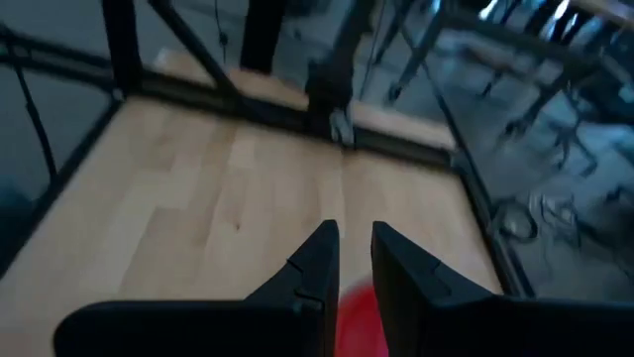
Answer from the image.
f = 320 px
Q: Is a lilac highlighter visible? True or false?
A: False.
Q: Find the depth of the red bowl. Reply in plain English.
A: Somewhere near 43 cm.
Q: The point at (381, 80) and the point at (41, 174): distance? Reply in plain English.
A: Around 253 cm, point to point.
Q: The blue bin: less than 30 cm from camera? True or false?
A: I can't spot any blue bin.
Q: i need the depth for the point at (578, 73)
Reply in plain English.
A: 247 cm from the camera.
